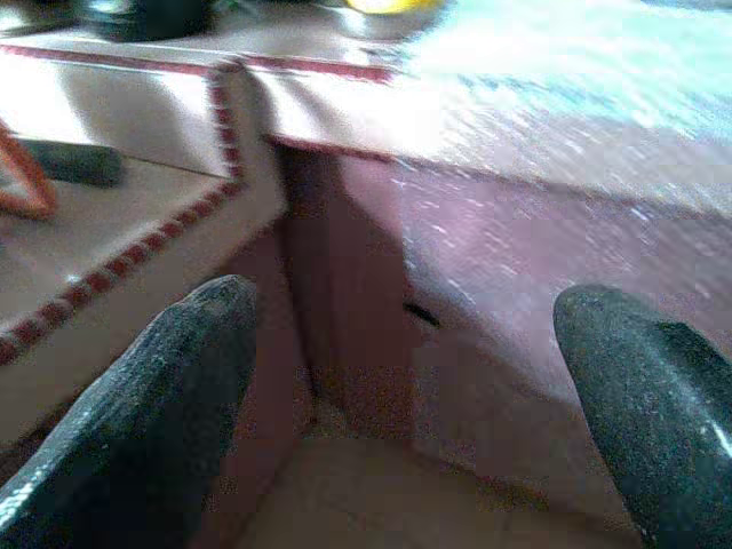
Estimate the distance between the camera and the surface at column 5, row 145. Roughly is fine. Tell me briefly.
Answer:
Looks like 30 cm.
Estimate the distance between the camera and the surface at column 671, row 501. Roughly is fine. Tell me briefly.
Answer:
Looks like 7 cm.
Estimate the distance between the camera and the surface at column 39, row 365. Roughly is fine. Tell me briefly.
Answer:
Looks like 32 cm.
